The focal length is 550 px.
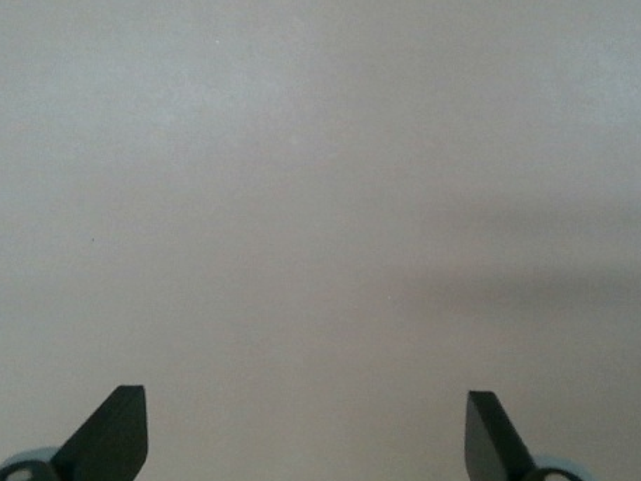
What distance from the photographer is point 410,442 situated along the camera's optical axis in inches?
25.72

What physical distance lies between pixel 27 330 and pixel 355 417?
1.327 ft

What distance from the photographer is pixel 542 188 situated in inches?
23.40

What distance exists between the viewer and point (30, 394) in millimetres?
676

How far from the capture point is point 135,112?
2.003ft

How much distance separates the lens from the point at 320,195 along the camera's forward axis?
24.10 inches

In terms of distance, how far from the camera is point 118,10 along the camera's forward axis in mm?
593

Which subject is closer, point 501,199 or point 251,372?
point 501,199

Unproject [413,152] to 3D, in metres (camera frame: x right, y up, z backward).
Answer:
(0.103, 0.098, -0.598)

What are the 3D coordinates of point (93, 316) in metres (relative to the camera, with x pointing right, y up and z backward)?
(-0.268, -0.089, -0.654)

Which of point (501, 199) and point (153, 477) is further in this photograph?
point (153, 477)

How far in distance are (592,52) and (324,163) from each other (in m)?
0.315

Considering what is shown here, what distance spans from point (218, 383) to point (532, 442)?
379mm

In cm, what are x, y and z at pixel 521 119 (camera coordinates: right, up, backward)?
(22.1, 13.3, -58.4)

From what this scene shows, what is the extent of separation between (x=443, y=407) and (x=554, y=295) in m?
0.184

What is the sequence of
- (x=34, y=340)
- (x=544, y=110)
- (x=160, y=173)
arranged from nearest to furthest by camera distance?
(x=544, y=110)
(x=160, y=173)
(x=34, y=340)

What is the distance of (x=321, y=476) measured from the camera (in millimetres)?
668

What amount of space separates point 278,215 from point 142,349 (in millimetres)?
230

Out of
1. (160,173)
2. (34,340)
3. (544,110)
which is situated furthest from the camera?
(34,340)

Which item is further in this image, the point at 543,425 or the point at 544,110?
the point at 543,425

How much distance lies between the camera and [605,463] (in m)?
0.640

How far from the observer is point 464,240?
0.610 m

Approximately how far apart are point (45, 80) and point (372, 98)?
36.7 centimetres
